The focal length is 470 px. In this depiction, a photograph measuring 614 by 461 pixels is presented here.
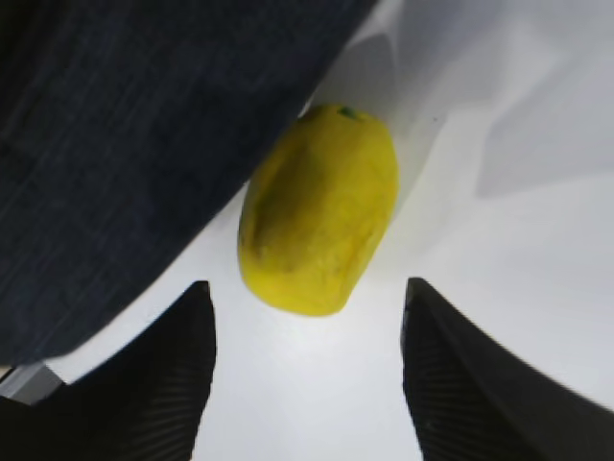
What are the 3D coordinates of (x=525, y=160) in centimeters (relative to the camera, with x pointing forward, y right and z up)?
(16.7, 7.6, 1.8)

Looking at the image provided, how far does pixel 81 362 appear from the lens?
0.906 feet

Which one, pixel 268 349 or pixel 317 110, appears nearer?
pixel 317 110

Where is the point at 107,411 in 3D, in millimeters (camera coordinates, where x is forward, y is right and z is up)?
(67, -28, -28)

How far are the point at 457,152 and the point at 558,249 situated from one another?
1.97 inches

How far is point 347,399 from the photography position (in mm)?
218

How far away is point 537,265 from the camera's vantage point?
0.17 meters

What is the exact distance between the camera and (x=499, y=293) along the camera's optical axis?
0.596 ft

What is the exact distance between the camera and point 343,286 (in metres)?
0.16

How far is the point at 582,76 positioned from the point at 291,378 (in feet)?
0.57

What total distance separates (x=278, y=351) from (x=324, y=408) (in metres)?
0.03

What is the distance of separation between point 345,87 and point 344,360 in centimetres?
11.9

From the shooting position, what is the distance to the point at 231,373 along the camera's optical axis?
0.24 meters

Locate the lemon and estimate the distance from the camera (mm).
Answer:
(318, 210), 152 mm

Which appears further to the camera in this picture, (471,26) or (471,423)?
(471,26)

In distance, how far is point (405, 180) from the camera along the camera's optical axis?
0.18 meters

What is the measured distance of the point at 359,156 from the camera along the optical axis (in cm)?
15.0

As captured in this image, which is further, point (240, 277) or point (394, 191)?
point (240, 277)
